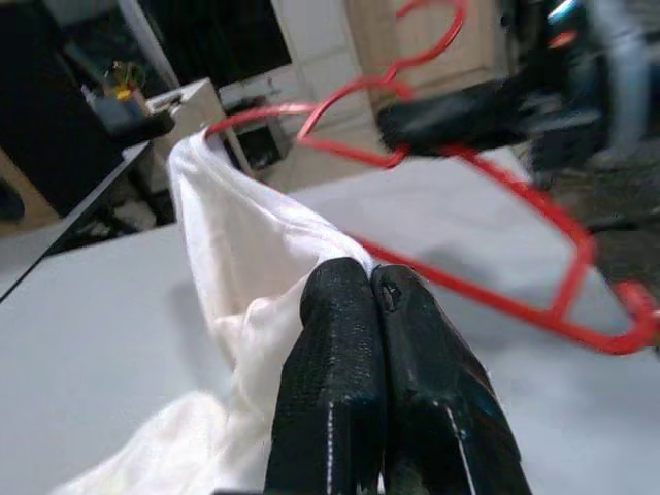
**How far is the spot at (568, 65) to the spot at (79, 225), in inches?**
Approx. 33.0 inches

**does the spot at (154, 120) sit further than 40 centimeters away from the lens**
Yes

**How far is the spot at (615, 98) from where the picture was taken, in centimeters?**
Approx. 17.0 centimeters

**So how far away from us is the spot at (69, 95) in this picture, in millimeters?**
Approx. 864 millimeters

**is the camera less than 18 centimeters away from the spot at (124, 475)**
No

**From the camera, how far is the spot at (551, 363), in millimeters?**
Approx. 268 millimeters

